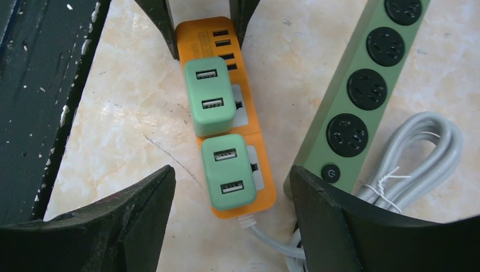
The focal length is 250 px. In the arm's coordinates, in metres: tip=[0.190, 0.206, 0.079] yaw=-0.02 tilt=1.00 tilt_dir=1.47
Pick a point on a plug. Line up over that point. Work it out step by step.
Plug: at (228, 170)
Where the gripper would land: (233, 171)
Offset right in the image: about -0.003 m
Offset up in the image: about 0.001 m
Image right, in the arm's axes = (cos(yaw), sin(yaw)) = (cos(-0.02), sin(-0.02)) = (1.000, -0.020)
Image up, in the arm's axes = (-sin(yaw), cos(yaw)) = (0.020, 1.000)
Move = offset right * image right + offset up * image up = -0.003 * (1.000, -0.020) + 0.001 * (0.020, 1.000) = (-0.003, 0.001) m
New position = tip + move = (0.190, 0.206) + (-0.003, 0.001) = (0.187, 0.207) m
Distance to move = sqrt((-0.003)^2 + 0.001^2) = 0.003 m
Lined up before moving (within 0.02 m)? 0.003 < 0.02, so yes
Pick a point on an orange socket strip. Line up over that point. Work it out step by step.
Orange socket strip: at (197, 46)
Where the gripper would land: (233, 171)
Offset right in the image: about -0.025 m
Offset up in the image: about 0.097 m
Image right, in the arm's axes = (cos(yaw), sin(yaw)) = (cos(-0.02), sin(-0.02)) = (1.000, -0.020)
Image up, in the arm's axes = (-sin(yaw), cos(yaw)) = (0.020, 1.000)
Move = offset right * image right + offset up * image up = -0.025 * (1.000, -0.020) + 0.097 * (0.020, 1.000) = (-0.023, 0.098) m
New position = tip + move = (0.190, 0.206) + (-0.023, 0.098) = (0.167, 0.304) m
Distance to move = sqrt((-0.023)^2 + 0.098^2) = 0.101 m
Lined up before moving (within 0.02 m)? 0.101 >= 0.02, so no
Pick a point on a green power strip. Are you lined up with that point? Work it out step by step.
Green power strip: at (342, 130)
Where the gripper would land: (233, 171)
Offset right in the image: about 0.094 m
Offset up in the image: about 0.033 m
Image right, in the arm's axes = (cos(yaw), sin(yaw)) = (cos(-0.02), sin(-0.02)) = (1.000, -0.020)
Image up, in the arm's axes = (-sin(yaw), cos(yaw)) = (0.020, 1.000)
Move = offset right * image right + offset up * image up = 0.094 * (1.000, -0.020) + 0.033 * (0.020, 1.000) = (0.095, 0.031) m
New position = tip + move = (0.190, 0.206) + (0.095, 0.031) = (0.285, 0.237) m
Distance to move = sqrt(0.095^2 + 0.031^2) = 0.100 m
Lined up (within 0.02 m)? 0.100 >= 0.02, so no
